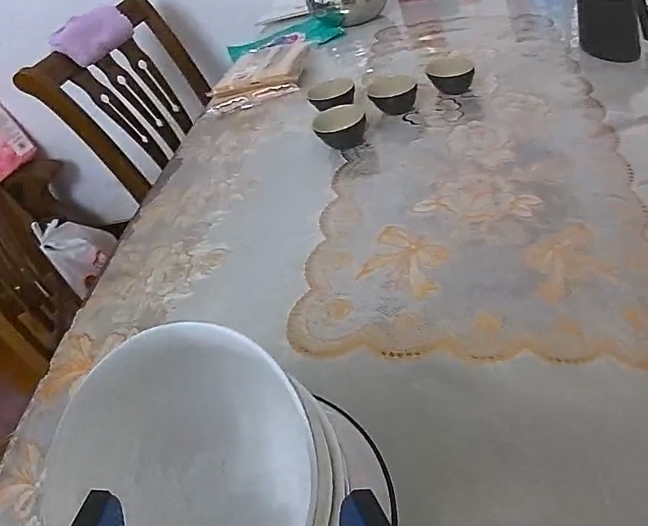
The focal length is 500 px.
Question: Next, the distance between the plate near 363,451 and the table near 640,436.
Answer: around 17.6 cm

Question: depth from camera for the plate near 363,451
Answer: around 24.7 cm

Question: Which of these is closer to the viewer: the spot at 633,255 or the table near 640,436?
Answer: the table near 640,436

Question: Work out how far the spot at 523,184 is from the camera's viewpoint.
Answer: around 43.3 cm

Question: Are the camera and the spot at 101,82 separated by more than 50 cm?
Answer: yes

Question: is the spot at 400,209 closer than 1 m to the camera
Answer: yes

